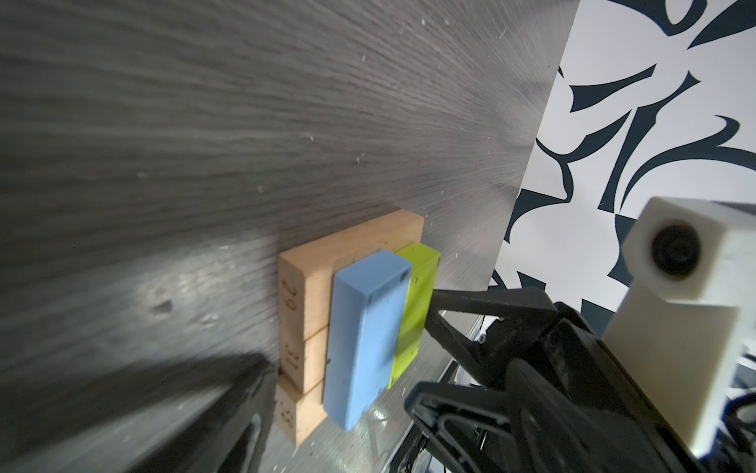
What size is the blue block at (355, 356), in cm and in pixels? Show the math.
Physical span ≈ 6.6 cm
Endpoints: (341, 428), (377, 252)
Span in the image = √((377 - 341)² + (428 - 252)²) = 180 px
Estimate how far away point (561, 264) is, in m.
0.538
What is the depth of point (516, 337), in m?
0.152
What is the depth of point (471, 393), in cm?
9.8
